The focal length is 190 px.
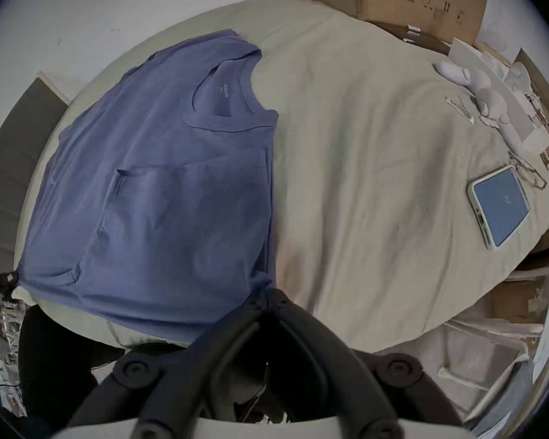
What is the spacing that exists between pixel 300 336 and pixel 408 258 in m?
0.110

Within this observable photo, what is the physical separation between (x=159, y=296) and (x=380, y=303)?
16.9 cm

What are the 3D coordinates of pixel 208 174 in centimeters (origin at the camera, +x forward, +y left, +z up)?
(14.7, 5.4, 3.7)

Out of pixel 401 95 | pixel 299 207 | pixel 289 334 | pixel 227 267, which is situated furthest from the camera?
pixel 401 95

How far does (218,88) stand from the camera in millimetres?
183

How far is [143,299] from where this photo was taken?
0.412ft

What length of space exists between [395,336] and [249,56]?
36.2cm

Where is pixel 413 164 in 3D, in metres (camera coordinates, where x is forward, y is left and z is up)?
(0.143, -0.130, 0.050)

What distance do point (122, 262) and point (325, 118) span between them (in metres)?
0.238

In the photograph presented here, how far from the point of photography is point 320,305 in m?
0.123

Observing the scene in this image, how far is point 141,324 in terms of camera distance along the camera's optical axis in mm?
124

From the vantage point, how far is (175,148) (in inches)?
6.41

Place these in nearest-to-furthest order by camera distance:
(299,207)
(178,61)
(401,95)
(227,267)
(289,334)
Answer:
1. (289,334)
2. (227,267)
3. (299,207)
4. (401,95)
5. (178,61)

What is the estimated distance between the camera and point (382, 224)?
0.133 m

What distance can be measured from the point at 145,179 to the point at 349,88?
0.802 feet

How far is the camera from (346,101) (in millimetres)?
172

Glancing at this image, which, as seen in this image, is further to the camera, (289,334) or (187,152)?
(187,152)

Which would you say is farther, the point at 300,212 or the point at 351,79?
the point at 351,79

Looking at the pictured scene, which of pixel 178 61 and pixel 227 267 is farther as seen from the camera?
pixel 178 61

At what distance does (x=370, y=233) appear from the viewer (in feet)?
0.435

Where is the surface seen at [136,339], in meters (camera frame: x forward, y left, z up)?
(0.128, 0.132, -0.119)

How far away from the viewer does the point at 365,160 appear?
14.9 centimetres

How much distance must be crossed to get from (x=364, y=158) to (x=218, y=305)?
0.166 meters
